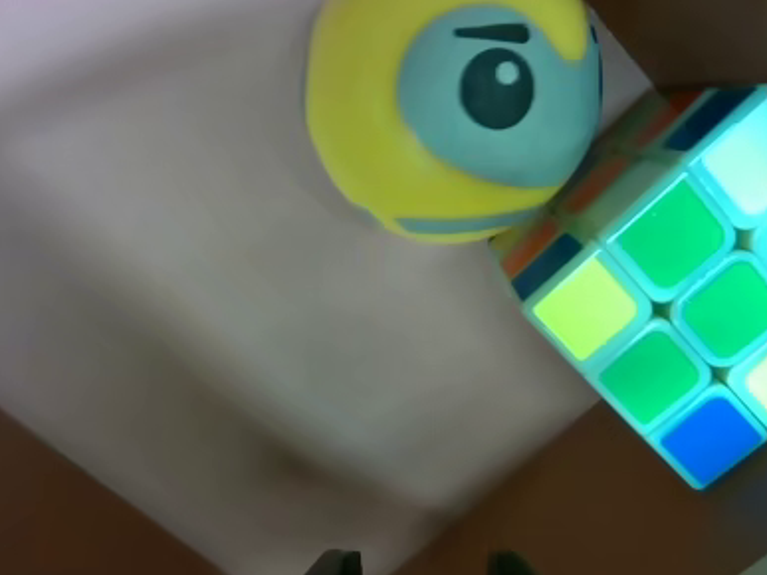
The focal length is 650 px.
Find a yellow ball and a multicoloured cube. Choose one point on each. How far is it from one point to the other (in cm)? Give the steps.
Yellow ball: pixel (452, 82), depth ~ 10.2 cm
Multicoloured cube: pixel (718, 286), depth ~ 11.6 cm
Difference across the image ~ 5.8 cm
Depth difference = 11.6 - 10.2 = 1.4 cm
Total distance = sqrt(difference across the image**2 + depth difference**2) = sqrt(5.8**2 + 1.4**2) = 6.0 cm
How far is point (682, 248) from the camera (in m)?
0.11
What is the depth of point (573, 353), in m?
0.12
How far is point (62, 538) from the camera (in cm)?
17.1
